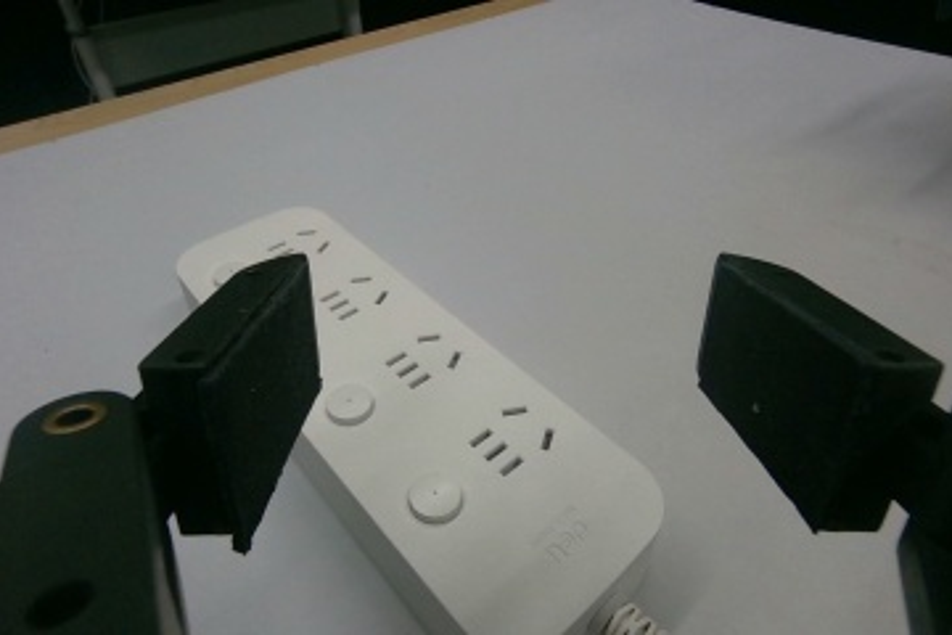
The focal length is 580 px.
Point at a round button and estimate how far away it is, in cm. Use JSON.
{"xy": [435, 496], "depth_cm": 15.4}
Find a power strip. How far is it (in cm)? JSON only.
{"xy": [501, 509], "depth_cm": 15.2}
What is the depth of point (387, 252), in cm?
29.0
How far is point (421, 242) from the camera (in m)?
0.297
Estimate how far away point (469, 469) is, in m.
0.161
